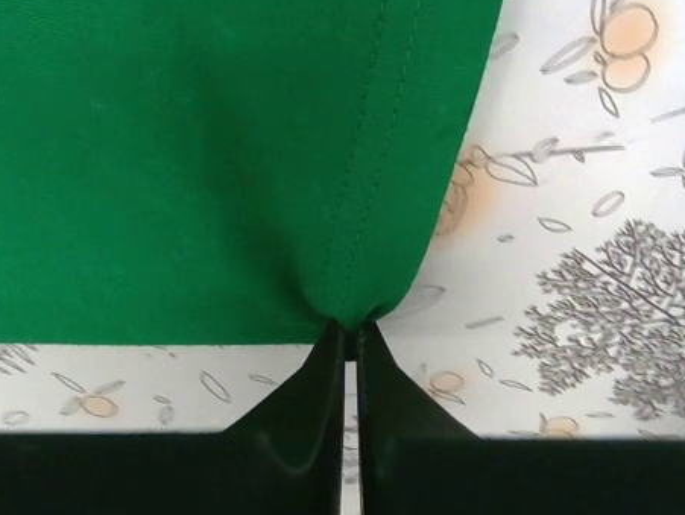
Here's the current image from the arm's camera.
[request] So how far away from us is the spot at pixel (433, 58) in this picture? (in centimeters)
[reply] The camera is 11.0 cm from the spot at pixel (433, 58).
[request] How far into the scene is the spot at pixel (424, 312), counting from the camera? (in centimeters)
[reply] It's 14.9 cm away.
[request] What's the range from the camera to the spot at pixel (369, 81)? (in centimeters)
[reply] 11.3 cm from the camera.
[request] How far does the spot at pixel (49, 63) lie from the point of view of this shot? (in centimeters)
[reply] It's about 11.3 cm away.
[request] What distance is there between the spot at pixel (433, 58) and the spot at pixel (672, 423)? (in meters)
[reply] Roughly 0.136 m.
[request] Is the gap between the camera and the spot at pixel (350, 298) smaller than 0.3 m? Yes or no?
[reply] Yes.
